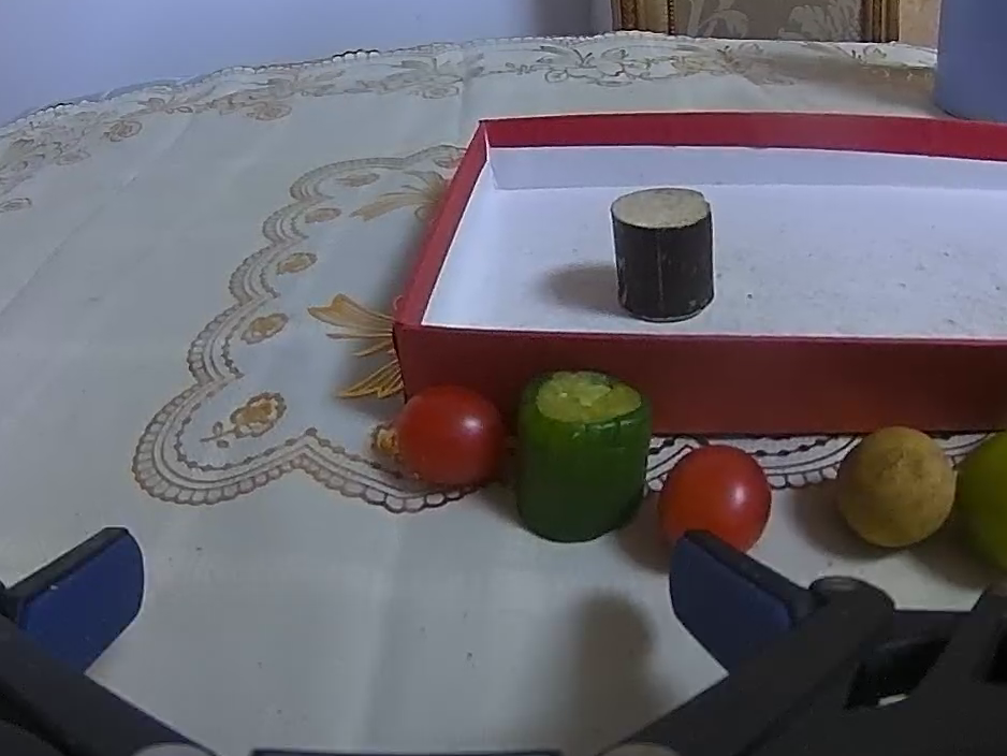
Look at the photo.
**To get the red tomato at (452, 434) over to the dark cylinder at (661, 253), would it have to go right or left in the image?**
Right.

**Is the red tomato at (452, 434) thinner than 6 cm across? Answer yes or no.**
Yes.

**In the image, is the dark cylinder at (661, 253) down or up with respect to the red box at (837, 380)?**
Up.

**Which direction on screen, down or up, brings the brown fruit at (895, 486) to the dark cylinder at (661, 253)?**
Up.

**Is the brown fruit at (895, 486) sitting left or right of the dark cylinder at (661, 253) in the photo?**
Right.

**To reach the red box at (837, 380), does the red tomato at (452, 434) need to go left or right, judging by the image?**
Right.

